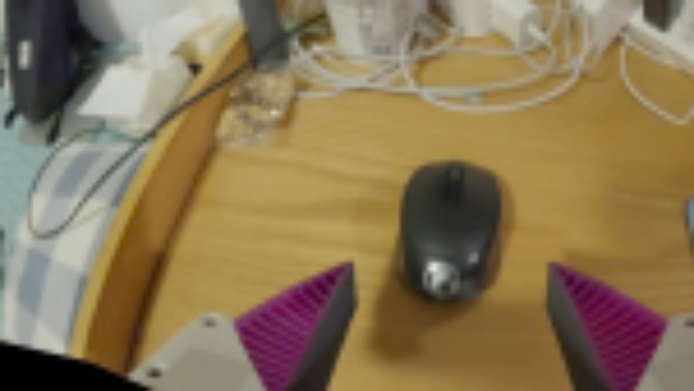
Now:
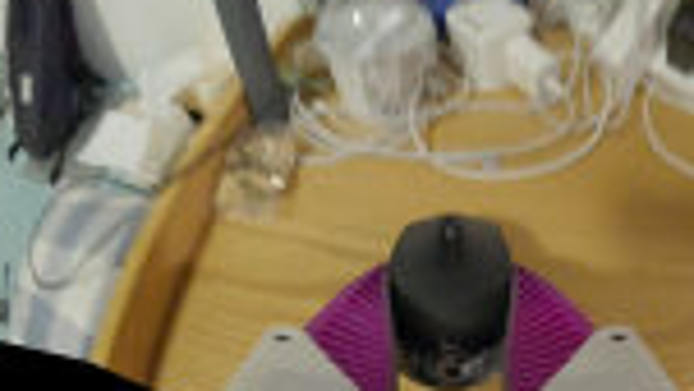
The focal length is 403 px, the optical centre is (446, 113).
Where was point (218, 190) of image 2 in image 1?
[219, 124]
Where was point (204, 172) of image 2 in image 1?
[206, 106]
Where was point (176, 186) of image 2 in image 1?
[179, 119]
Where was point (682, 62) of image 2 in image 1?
[658, 17]
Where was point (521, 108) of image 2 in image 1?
[505, 52]
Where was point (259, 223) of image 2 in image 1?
[258, 152]
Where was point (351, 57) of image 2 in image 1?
out of view
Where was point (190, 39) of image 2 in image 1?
out of view
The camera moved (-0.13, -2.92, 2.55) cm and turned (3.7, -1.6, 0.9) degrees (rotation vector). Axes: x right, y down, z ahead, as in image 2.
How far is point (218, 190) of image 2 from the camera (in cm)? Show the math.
Match in image 1: (219, 124)
Lens distortion: too large to triangulate
Estimated depth ≈ 27.5 cm
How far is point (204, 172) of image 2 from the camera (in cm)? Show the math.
Match in image 1: (206, 106)
Lens distortion: too large to triangulate
Estimated depth ≈ 26.7 cm
